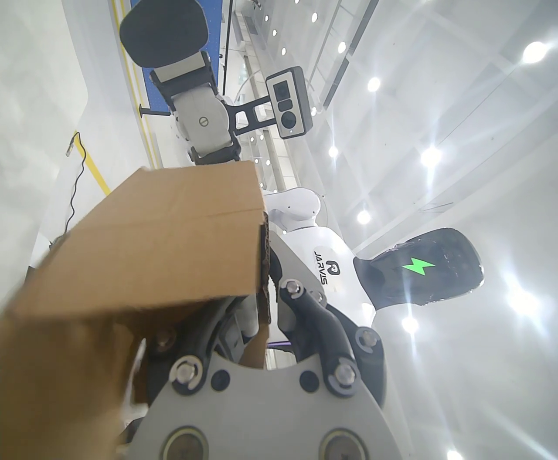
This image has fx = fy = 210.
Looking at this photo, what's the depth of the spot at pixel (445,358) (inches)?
120.4in.
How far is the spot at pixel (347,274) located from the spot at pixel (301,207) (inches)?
8.9in.
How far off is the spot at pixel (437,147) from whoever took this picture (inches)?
133.9in.
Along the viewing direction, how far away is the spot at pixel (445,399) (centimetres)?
300.3cm.
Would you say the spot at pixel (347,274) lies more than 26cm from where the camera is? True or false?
True.
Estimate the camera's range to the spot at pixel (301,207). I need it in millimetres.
581mm.
